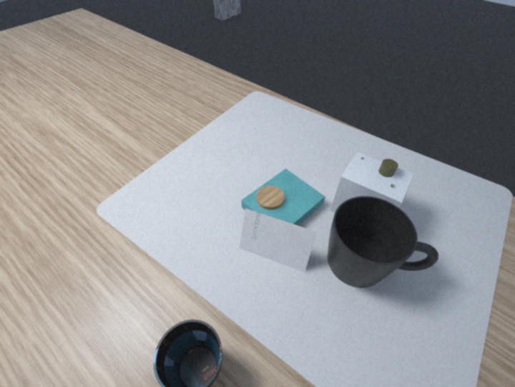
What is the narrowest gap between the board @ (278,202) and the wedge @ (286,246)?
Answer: roughly 4 mm
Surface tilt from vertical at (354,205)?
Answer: roughly 3 degrees
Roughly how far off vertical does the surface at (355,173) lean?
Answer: roughly 90 degrees
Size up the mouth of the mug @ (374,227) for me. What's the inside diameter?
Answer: roughly 78 mm
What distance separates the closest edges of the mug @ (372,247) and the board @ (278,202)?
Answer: roughly 44 mm
